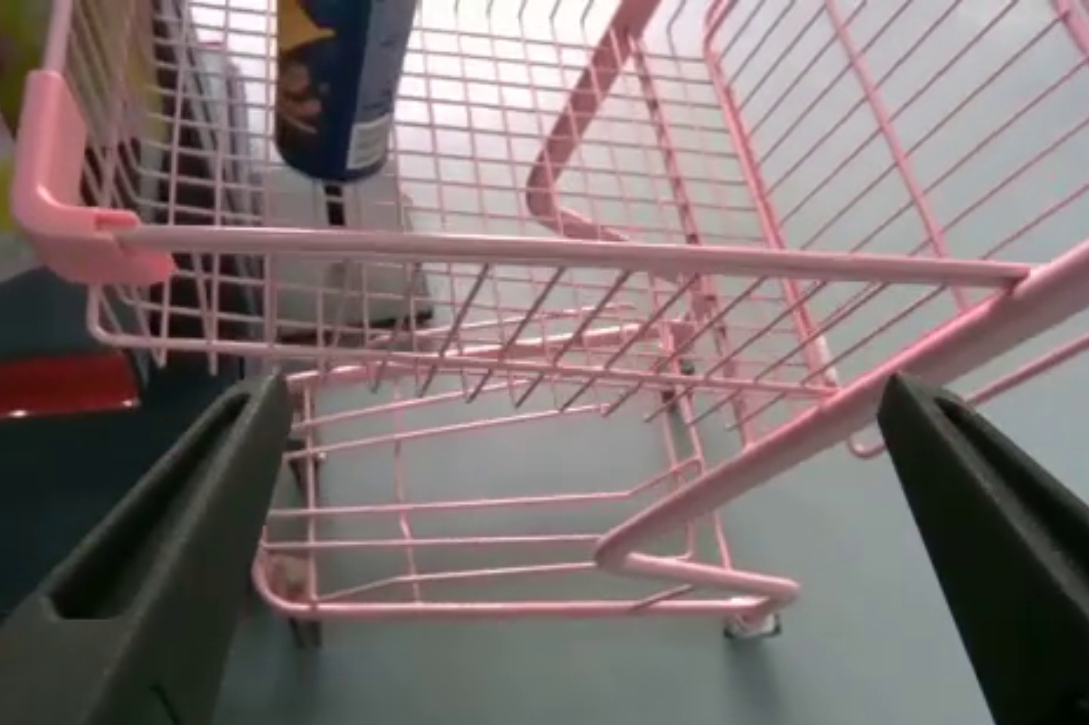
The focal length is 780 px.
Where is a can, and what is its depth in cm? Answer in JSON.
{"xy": [346, 38], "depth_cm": 36.4}
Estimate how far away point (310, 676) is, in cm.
89.3
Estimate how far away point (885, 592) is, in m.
1.066
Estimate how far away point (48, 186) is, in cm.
26.9
